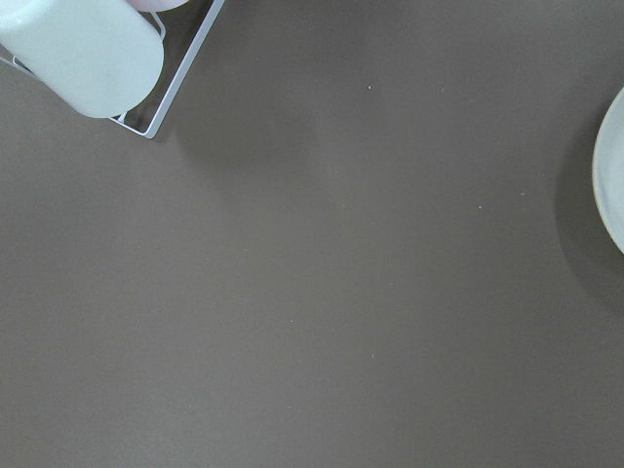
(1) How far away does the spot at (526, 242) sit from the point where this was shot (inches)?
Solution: 14.5 in
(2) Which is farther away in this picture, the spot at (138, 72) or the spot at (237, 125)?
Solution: The spot at (237, 125)
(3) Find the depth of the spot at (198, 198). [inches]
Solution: 15.0 in
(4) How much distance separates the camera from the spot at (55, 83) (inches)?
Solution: 10.3 in
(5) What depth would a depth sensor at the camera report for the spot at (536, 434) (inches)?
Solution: 14.6 in
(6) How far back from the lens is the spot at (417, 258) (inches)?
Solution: 14.7 in
